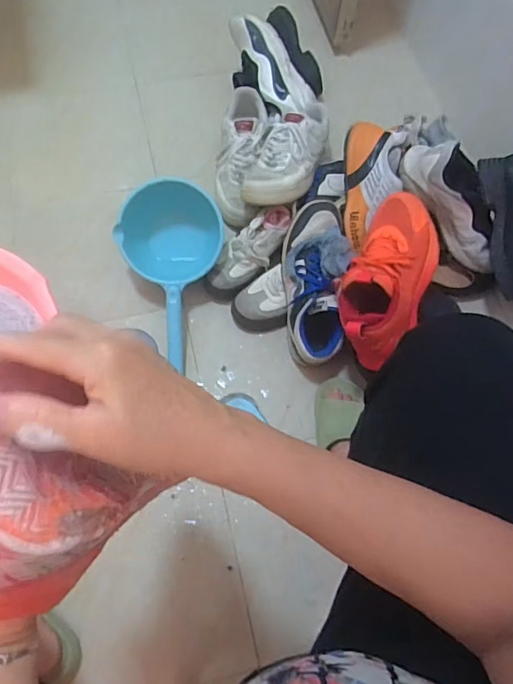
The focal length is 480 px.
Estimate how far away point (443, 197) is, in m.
0.824
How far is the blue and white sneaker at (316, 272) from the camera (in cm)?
81.6
